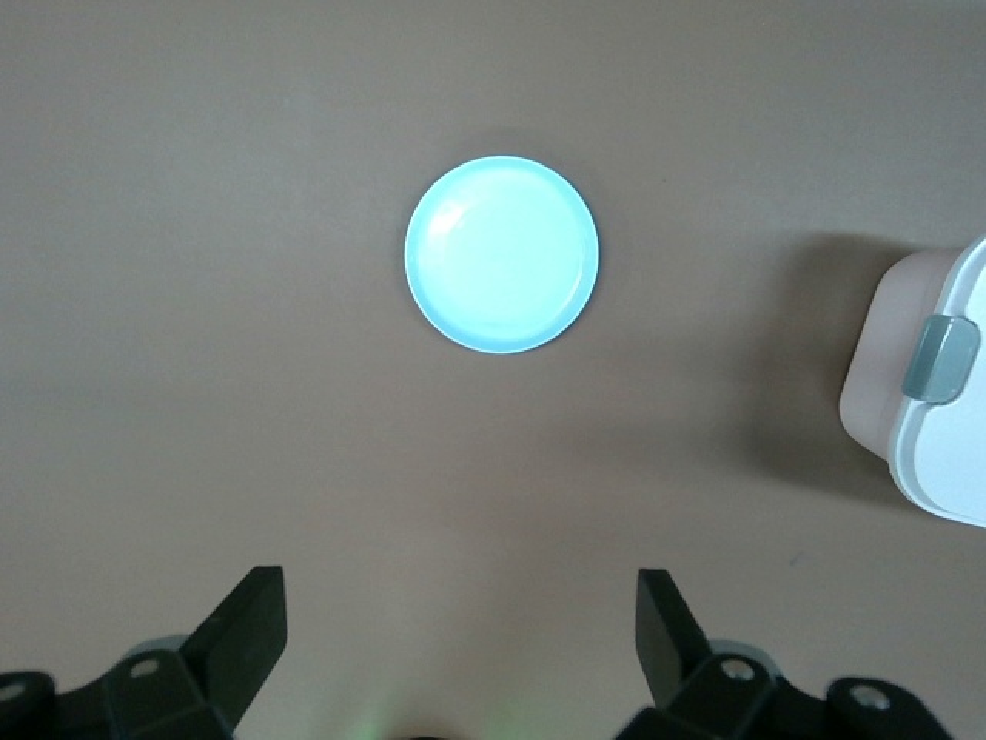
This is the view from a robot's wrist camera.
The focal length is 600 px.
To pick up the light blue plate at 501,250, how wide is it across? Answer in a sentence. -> From the image, the width of the light blue plate at 501,250 is estimated at 7.3 in.
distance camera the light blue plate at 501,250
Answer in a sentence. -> The estimated depth of the light blue plate at 501,250 from the camera is 22.8 in.
